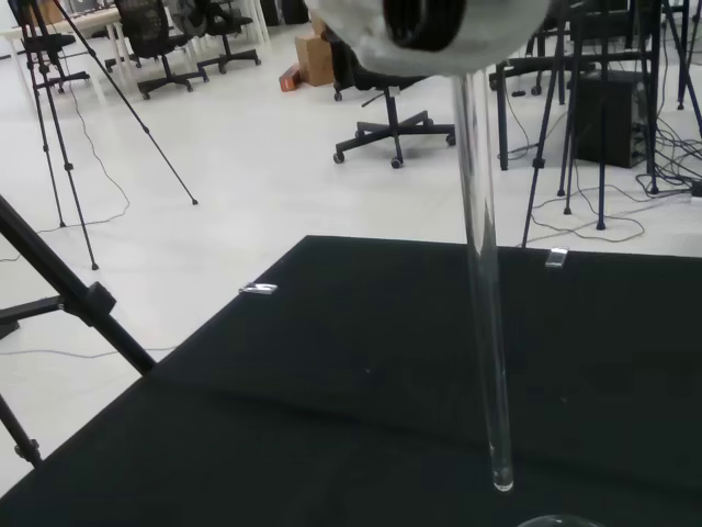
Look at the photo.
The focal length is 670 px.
Along the camera's viewing axis, the spot at x=158, y=87 is 5.63 meters out.
The distance of the spot at x=389, y=180 from the spot at x=566, y=141 is about 0.82 meters.
Of the spot at x=539, y=110 and the spot at x=389, y=180, the one sitting further away is the spot at x=539, y=110.
The direct distance between the spot at x=349, y=390 and the spot at x=273, y=34 works out to 6.80 meters.
